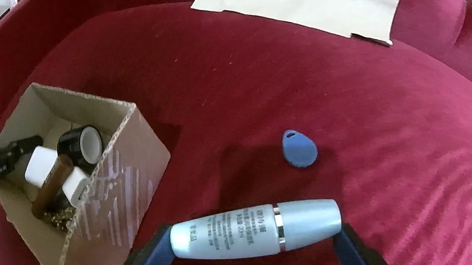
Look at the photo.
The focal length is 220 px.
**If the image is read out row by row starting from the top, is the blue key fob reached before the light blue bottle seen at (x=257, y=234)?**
yes

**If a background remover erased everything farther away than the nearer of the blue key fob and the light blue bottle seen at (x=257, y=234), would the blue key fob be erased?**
yes

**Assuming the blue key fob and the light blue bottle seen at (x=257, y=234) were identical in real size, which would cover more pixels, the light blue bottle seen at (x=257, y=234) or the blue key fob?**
the light blue bottle

